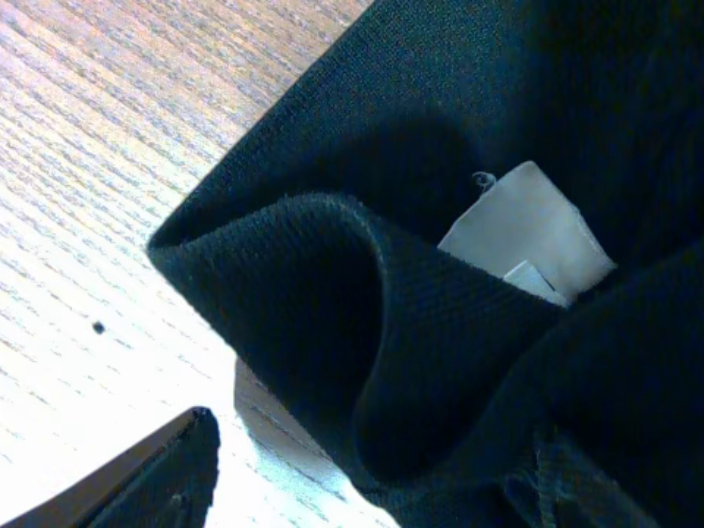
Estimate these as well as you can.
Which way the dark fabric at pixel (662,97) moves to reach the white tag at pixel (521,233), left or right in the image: left.
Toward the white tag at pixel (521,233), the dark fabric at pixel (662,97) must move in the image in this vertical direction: down.
